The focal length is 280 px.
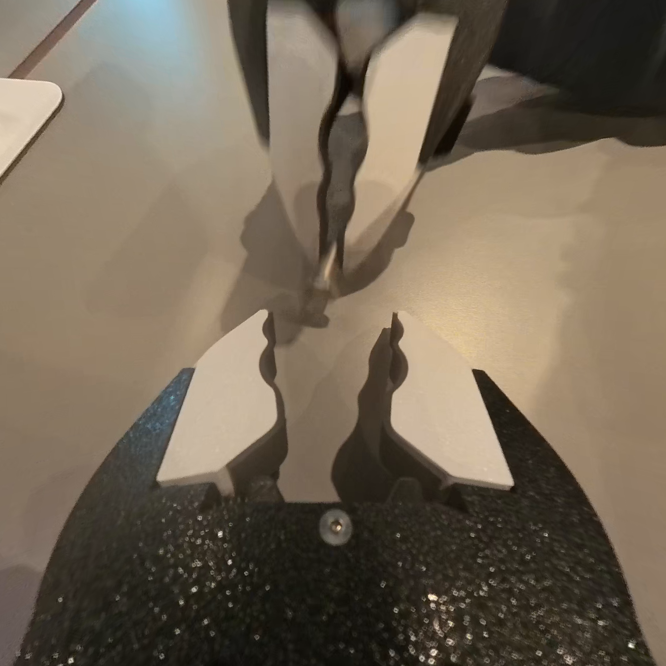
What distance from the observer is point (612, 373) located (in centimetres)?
13.9

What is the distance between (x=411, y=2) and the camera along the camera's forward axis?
9.2 centimetres

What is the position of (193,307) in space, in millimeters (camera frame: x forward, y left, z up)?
(169, 85, 15)

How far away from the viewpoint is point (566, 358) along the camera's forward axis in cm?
14.3

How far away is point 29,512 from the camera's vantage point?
136 millimetres

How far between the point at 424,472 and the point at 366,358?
3.44 inches

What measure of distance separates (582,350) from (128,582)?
19.1 cm

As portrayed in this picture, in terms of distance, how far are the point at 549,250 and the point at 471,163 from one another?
0.080 meters

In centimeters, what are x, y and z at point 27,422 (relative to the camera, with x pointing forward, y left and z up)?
(15.2, 16.6, -4.8)

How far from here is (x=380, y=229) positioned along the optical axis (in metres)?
0.130

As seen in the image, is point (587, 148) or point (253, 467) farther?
point (587, 148)

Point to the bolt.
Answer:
[322,284]

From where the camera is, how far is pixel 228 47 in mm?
260

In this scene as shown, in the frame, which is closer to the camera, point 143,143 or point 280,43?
point 280,43

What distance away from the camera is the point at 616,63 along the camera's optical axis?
163mm

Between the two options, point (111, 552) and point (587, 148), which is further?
point (587, 148)

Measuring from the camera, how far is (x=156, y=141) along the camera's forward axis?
223 millimetres

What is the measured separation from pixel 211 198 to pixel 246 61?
0.354 ft
